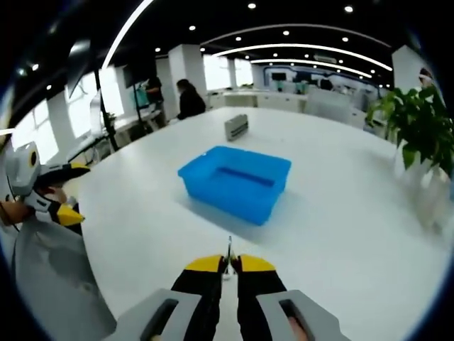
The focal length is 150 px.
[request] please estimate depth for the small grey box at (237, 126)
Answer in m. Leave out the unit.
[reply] 0.477
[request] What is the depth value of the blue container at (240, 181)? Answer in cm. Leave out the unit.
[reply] 30.7
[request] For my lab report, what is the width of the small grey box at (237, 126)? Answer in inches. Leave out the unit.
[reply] 2.7
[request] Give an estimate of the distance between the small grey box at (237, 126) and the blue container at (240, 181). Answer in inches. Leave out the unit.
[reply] 9.9
